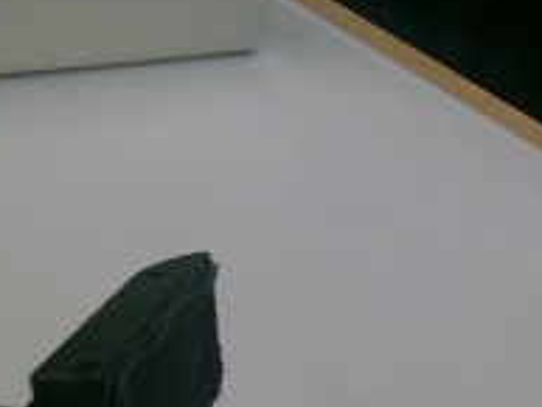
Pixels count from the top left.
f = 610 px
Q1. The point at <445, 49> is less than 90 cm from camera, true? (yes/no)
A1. No

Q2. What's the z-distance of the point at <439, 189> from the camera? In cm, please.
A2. The depth is 35.4 cm.

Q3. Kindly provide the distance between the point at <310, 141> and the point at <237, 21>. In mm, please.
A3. Straight line: 110 mm.

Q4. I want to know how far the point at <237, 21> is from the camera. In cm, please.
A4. 42.6 cm from the camera.

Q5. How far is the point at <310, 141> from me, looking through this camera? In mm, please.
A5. The point at <310, 141> sits about 371 mm away.

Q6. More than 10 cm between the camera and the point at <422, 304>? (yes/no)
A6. Yes

